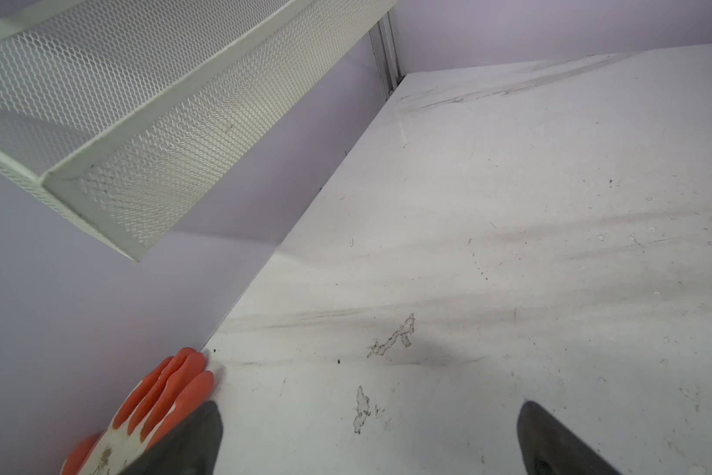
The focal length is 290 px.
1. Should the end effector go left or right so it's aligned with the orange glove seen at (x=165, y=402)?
left
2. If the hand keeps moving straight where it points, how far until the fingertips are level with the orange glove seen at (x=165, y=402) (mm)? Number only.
101
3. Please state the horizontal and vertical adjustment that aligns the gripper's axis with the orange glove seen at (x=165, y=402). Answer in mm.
left: 163; down: 119
